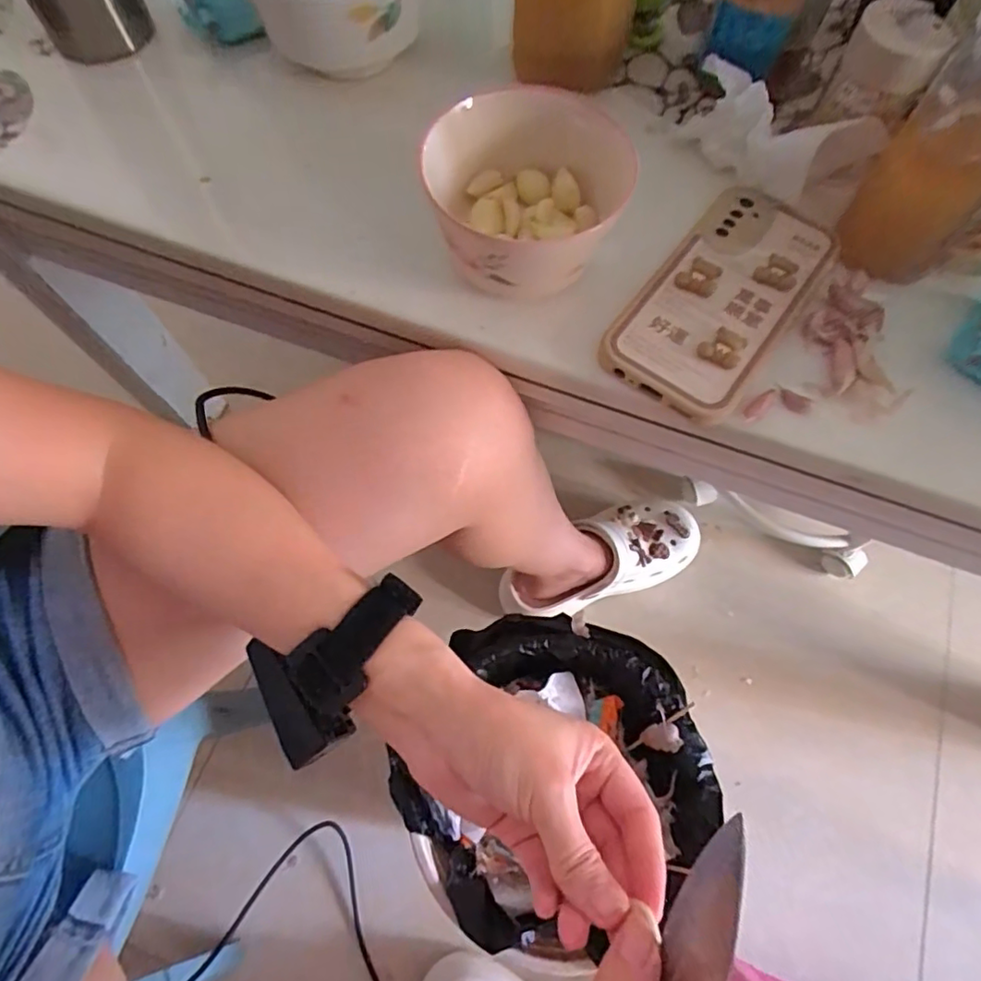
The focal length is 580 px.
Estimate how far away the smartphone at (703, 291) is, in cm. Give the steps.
Edge pixels: (782, 204), (653, 395)
Real size parallel to the image plane ≈ 13.3 cm
Size in the image = √((782 − 653)² + (395 − 204)²) = 230 px
Distance from the camera = focal length × real size ÷ size in the image = 580 × 13.3 ÷ 230 = 33.5 cm
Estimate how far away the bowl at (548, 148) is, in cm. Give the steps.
Edge pixels: (419, 168), (638, 168)
Real size parallel to the image plane ≈ 12.2 cm
Size in the image = 638 − 419 = 219 px
Distance from the camera = focal length × real size ÷ size in the image = 580 × 12.2 ÷ 219 = 32.3 cm
